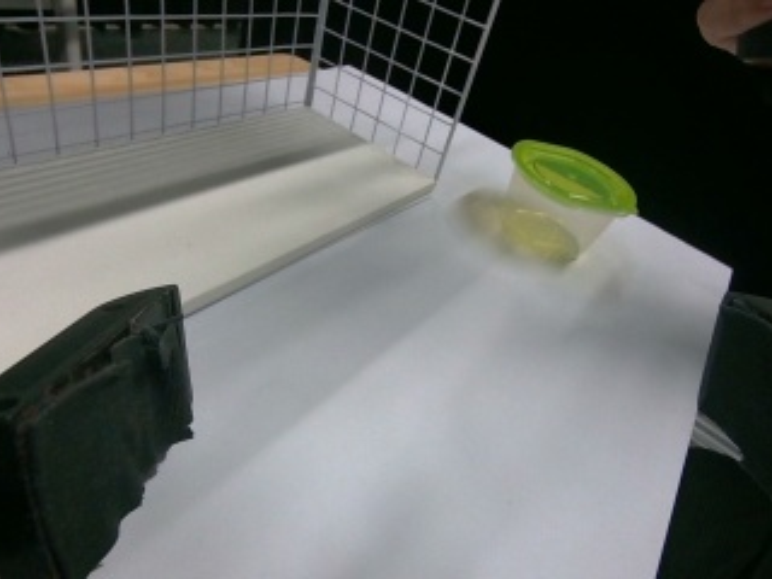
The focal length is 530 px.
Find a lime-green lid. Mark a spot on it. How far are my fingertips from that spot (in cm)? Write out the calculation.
Where the fingertips would meet: at (442, 299), depth ≈ 11.2 cm
Lime-green lid: at (560, 172), depth ≈ 42.7 cm
Ahead = object depth - fingertip depth = 42.7 - 11.2 = 31.5 cm
Right of the fingertips ≈ 12.5 cm
Down from the fingertips ≈ -9.8 cm
Straight-line distance = √(ahead² + right² + down²) = √(31.5² + 12.5² + (-9.8)²) = 35.3 cm
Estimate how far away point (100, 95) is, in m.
0.42
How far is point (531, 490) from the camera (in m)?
0.25
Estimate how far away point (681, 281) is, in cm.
46.4
